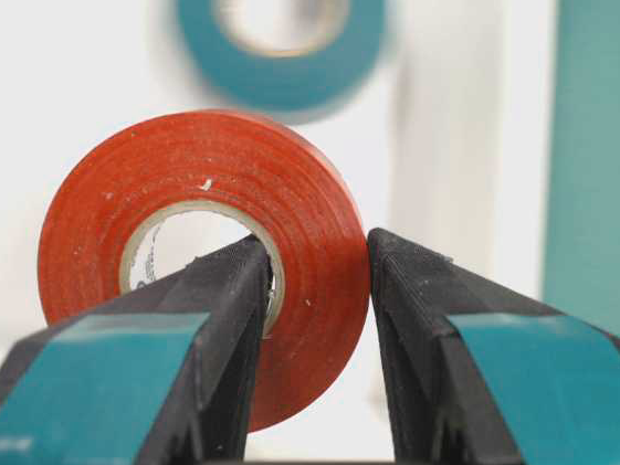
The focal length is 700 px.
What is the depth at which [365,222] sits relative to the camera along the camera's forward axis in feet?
0.754

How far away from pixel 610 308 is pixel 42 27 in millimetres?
211

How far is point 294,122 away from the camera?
0.749ft

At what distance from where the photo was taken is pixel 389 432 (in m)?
0.223

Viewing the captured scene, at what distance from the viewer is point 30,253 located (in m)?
0.233

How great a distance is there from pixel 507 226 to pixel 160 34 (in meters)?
0.133

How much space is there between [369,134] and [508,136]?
55 mm

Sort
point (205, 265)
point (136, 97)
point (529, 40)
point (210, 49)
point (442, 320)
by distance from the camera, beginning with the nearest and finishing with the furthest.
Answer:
1. point (442, 320)
2. point (205, 265)
3. point (529, 40)
4. point (210, 49)
5. point (136, 97)

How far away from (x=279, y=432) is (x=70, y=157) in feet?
0.377

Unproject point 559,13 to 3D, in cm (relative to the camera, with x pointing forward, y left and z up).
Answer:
(23.2, -8.2, 7.2)

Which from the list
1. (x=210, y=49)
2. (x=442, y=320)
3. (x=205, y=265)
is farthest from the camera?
(x=210, y=49)

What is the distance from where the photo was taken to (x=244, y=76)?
21.6 cm

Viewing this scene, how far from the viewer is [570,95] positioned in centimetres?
23.0

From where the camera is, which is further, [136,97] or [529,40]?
[136,97]

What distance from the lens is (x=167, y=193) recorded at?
13.5 centimetres

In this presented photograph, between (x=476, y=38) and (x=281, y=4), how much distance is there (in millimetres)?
68

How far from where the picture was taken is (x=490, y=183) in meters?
0.193

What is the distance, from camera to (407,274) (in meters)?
0.123

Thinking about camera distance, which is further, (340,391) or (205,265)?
(340,391)

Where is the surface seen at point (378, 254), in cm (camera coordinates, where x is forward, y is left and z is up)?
(13.9, -1.3, -0.4)

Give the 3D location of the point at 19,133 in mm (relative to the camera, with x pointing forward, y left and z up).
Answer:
(238, 99, 34)

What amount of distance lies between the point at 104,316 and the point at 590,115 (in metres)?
0.185

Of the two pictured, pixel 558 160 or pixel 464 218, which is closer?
pixel 464 218
